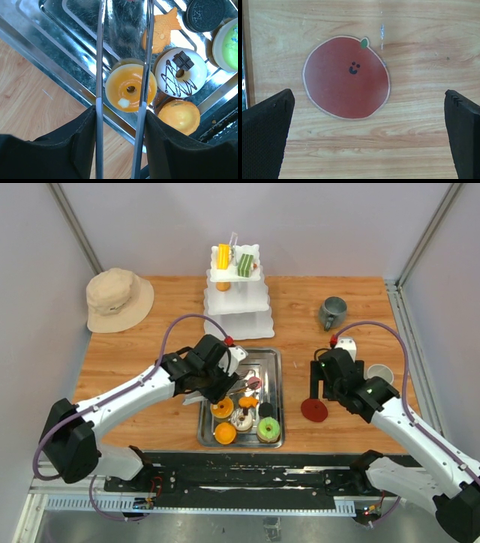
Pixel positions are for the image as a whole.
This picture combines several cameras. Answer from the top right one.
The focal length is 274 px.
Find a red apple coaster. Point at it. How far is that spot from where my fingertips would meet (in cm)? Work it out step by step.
Where the fingertips would meet: at (369, 98), depth ≈ 14.9 cm
Red apple coaster: at (346, 76), depth ≈ 27.4 cm
Forward = object depth - fingertip depth = 27.4 - 14.9 = 12.5 cm
Right of the fingertips ≈ -2.8 cm
Down from the fingertips ≈ -0.5 cm
Total distance = √(forward² + right² + down²) = √(12.5² + (-2.8)² + (-0.5)²) = 12.8 cm
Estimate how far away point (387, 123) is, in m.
0.28
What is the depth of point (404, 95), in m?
0.28
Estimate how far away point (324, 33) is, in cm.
26.7
